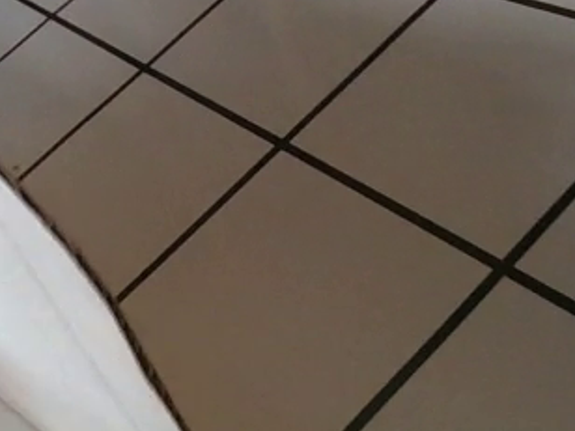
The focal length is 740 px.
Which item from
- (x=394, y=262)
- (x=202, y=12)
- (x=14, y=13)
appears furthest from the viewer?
(x=14, y=13)

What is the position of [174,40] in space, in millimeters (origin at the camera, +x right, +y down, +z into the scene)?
(-55, -85, 355)

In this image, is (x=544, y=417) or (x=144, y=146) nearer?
(x=544, y=417)

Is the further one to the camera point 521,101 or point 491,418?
point 521,101

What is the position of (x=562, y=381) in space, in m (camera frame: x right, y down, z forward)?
(0.071, 0.043, 0.198)

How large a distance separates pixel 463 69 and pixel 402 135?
0.116 feet

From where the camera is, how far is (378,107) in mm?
282

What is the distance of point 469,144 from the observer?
0.840 ft

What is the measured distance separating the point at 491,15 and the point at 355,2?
0.060 metres

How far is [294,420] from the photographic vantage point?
0.213 metres

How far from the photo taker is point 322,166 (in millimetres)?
272

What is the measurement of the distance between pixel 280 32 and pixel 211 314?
142mm

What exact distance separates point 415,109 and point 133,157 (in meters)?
0.117

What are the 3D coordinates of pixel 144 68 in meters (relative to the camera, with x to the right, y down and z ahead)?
(-0.068, -0.070, 0.348)

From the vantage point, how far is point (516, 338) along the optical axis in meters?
0.209

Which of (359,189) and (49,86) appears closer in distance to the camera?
(359,189)

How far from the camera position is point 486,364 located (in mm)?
207

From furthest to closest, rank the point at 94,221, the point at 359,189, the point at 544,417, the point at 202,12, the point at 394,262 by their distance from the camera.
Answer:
the point at 202,12 > the point at 94,221 > the point at 359,189 > the point at 394,262 > the point at 544,417

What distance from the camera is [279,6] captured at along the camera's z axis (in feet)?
1.120

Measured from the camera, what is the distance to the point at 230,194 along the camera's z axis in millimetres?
279

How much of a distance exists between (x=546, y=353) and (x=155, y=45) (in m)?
0.235

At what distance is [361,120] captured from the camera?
0.918ft

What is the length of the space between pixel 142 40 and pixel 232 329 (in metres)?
0.183
